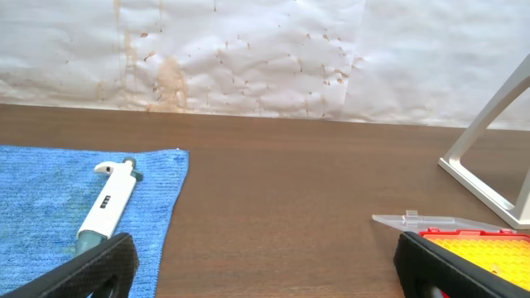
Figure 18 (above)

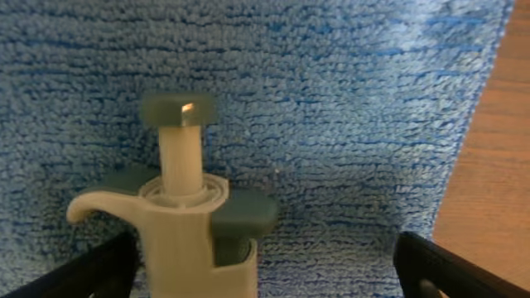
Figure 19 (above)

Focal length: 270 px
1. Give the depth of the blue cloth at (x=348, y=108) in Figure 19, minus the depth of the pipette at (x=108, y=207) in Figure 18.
-202mm.
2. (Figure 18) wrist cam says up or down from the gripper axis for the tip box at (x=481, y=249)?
Down.
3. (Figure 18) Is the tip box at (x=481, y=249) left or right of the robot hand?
Right.
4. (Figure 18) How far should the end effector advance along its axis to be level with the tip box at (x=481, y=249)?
Approximately 131mm.
